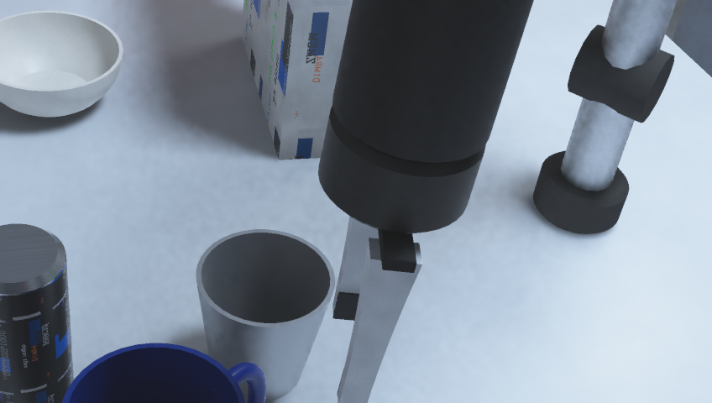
Q: Am I right that the cup @ (264, 294) is closer to the camera than the bowl @ (56, 62), or not?
1. Yes
2. No
A: 1
Q: Which of the point at (605, 98) and the point at (162, 392) is at the front, depth-wise?
1. the point at (162, 392)
2. the point at (605, 98)
A: 1
Q: Estimate the distance from the camera to the point at (287, 401).
1. 0.991 metres
2. 0.679 metres
3. 0.465 metres
A: 2
Q: what's the real distance the cup @ (264, 294) to the point at (563, 280)
1. 0.417 metres
2. 0.236 metres
3. 1.306 metres
4. 0.738 metres
A: 2
